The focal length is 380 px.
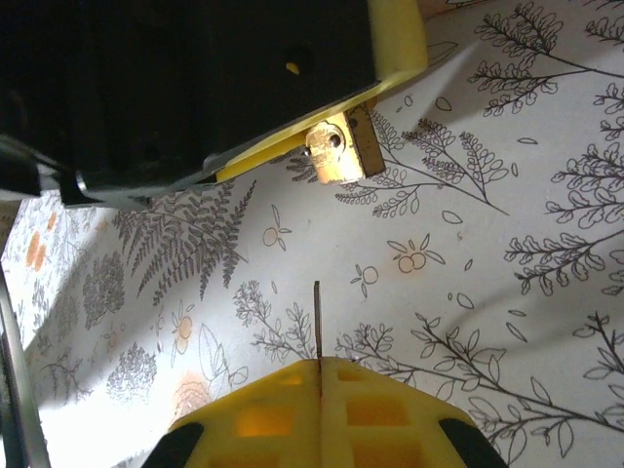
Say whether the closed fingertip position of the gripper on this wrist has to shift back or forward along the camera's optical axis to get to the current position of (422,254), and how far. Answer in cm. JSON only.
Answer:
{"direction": "forward", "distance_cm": 1.8}

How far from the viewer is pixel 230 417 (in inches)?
2.60

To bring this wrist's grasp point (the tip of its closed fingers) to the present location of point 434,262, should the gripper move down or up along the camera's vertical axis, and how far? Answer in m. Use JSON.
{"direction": "up", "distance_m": 0.027}

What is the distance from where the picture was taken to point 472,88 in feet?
0.370

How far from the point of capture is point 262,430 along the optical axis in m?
0.073

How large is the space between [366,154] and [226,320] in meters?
0.100

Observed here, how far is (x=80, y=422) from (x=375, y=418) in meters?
0.242

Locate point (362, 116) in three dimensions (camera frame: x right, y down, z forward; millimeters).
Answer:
(13, -31, 102)

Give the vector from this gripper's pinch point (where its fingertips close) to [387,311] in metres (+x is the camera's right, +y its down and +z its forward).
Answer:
(0.021, -0.012, 0.021)

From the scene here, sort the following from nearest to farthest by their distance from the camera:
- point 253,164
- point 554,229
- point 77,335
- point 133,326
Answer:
point 554,229 < point 253,164 < point 133,326 < point 77,335

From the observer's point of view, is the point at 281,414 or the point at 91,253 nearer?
the point at 281,414

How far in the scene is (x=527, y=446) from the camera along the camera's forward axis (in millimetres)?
84

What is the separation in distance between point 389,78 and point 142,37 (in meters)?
0.048

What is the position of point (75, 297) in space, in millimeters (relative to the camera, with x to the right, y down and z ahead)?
(-185, 50, 292)

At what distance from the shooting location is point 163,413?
7.05 inches

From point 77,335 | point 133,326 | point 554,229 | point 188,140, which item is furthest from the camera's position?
point 77,335

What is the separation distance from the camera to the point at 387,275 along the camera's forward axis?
0.385ft

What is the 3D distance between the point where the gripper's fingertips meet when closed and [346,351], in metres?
0.029

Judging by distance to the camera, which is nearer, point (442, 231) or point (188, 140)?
point (188, 140)

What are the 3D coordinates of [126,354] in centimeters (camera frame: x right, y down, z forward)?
(-10.8, 6.9, 21.7)

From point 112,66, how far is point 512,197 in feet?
0.309

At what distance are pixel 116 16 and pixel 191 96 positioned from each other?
0.056ft

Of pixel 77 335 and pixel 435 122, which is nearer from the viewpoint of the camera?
pixel 435 122

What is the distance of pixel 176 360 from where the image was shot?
7.14 inches

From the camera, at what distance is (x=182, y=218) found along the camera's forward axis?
0.686 ft

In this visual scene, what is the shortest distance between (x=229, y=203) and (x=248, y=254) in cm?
3.2

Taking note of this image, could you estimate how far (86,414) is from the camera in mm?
233
